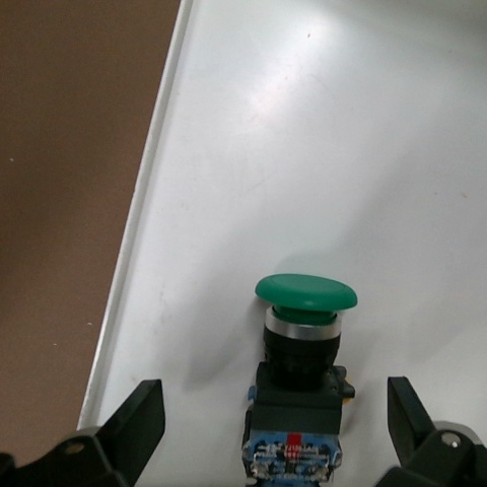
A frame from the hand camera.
Please estimate the fingertips' distance from the button seen at column 304, row 294. [centimeters]
4.8 centimetres
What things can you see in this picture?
A push button, a white tray, a brown surface and black gripper fingers.
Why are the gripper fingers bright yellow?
They aren't yellow; the gripper fingers are black.
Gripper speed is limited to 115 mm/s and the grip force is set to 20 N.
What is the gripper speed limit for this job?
115 mm/s
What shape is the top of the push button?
It is round and flattened, like a mushroom cap.
